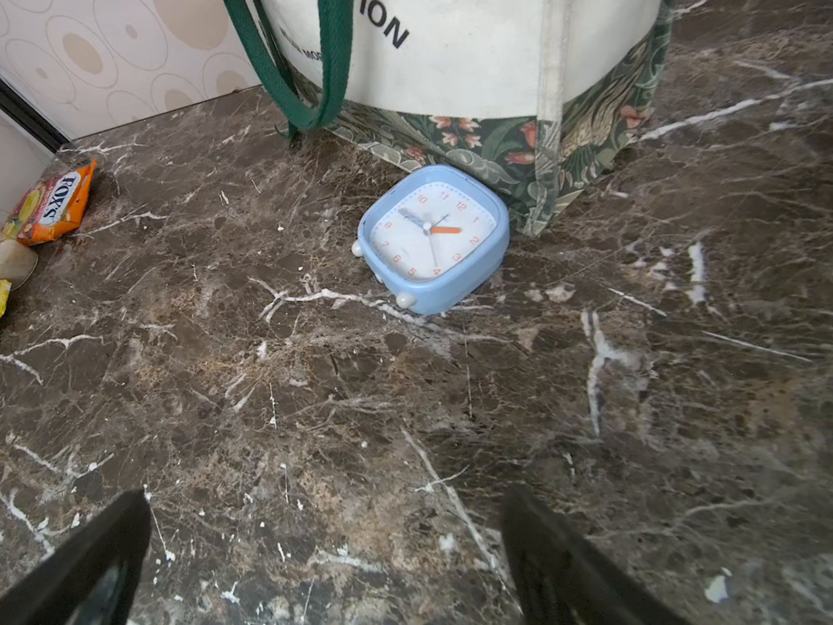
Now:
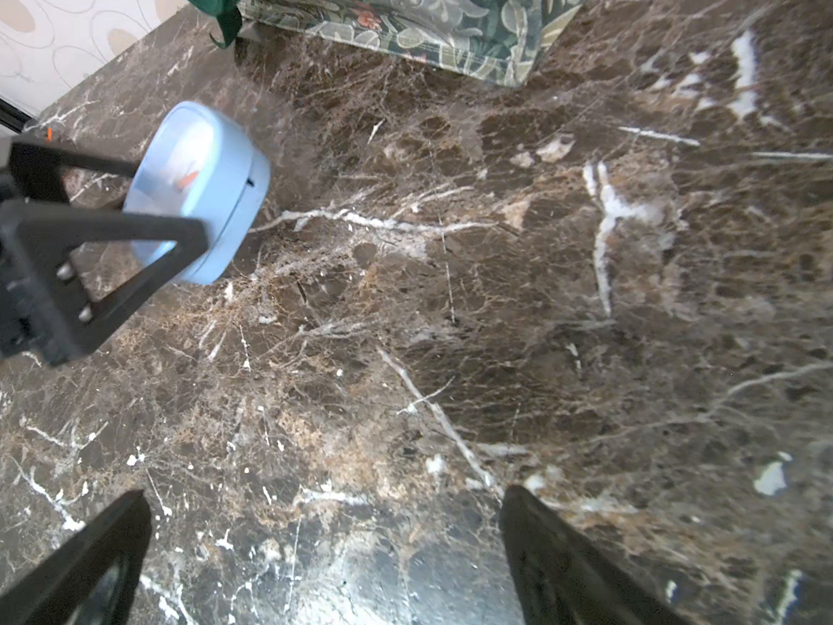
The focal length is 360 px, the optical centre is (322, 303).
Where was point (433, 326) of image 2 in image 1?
[452, 418]
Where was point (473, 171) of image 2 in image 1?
[494, 294]
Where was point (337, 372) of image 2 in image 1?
[362, 443]
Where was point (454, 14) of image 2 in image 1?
[493, 177]
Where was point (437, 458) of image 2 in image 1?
[449, 537]
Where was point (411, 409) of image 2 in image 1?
[428, 488]
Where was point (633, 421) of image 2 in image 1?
[614, 526]
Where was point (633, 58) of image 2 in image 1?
[620, 239]
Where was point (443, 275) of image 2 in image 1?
[464, 375]
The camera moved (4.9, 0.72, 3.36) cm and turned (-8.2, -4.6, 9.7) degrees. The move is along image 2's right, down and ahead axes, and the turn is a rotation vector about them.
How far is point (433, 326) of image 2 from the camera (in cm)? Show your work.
In image 1: (452, 418)
Lens distortion: small
With the camera's turn undone = (452, 418) rotated by (8.2, 4.6, -9.7) degrees = (495, 341)
Shift in x = 495 - 433 = 62 px
Pixels from centre = 495 - 322 = 173 px
Depth = (focal length × move right - pixels from centre × move ahead) / shift = (360 × 4.9 - 173 × 3.36) / 62 = (1764 - 581.28) / 62 = 1182.72 / 62 = 19.1 cm
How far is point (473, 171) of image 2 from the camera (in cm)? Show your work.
In image 1: (494, 294)
Lens distortion: small, but non-square pixels can throw off triangulation
Depth ≈ 20.3 cm
